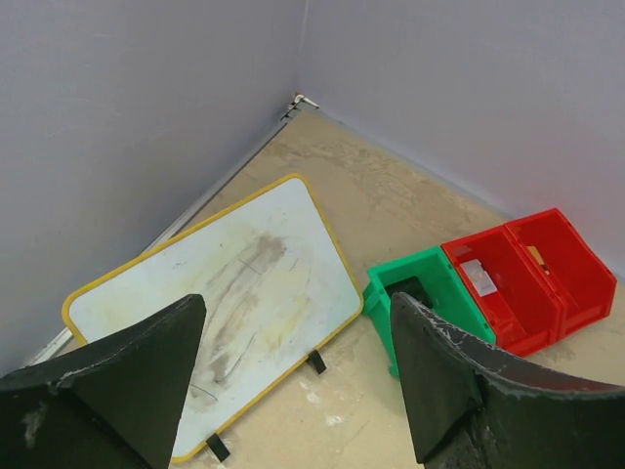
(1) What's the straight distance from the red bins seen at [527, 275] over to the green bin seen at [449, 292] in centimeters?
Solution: That's roughly 12.5 cm.
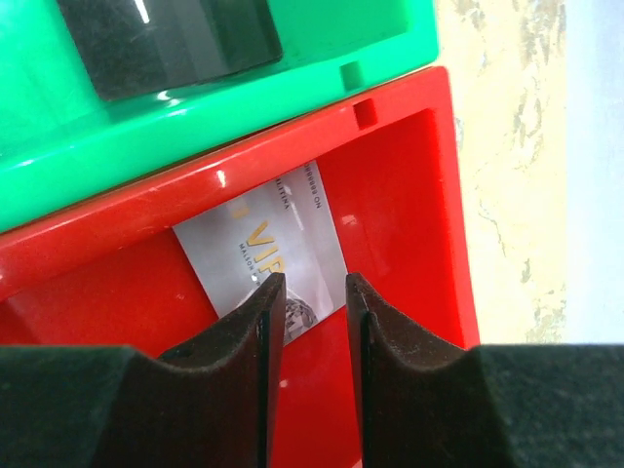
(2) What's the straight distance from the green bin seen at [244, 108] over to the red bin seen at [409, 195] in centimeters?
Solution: That's roughly 7.5 cm.
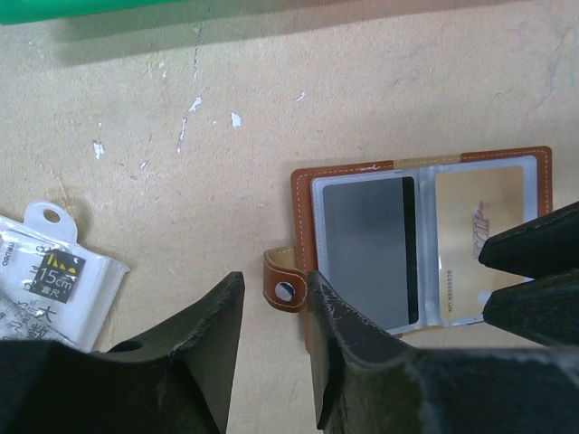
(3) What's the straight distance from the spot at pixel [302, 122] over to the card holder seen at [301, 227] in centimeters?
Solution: That's roughly 5.7 cm.
